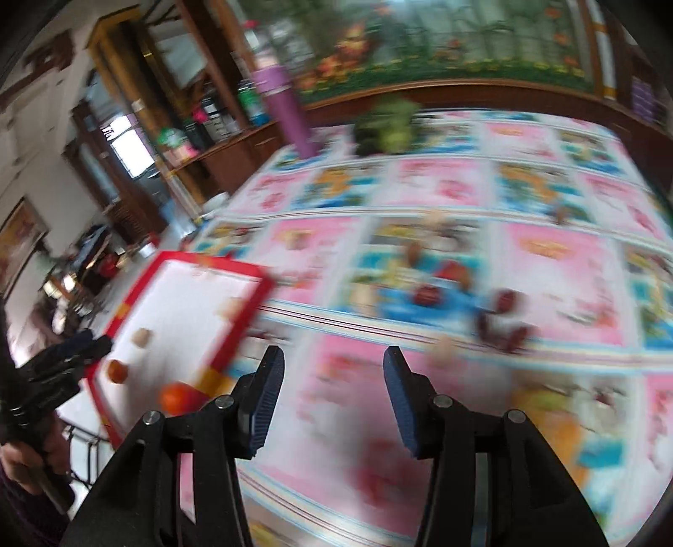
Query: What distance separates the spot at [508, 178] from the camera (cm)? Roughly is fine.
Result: About 26 cm from the camera.
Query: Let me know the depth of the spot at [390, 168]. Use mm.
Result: Its depth is about 353 mm.
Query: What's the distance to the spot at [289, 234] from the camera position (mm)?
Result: Close to 326 mm.
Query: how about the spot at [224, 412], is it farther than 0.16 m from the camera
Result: no
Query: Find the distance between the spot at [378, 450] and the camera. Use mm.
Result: It's about 139 mm away.
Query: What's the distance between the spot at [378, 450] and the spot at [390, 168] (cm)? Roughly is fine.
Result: That's roughly 36 cm.
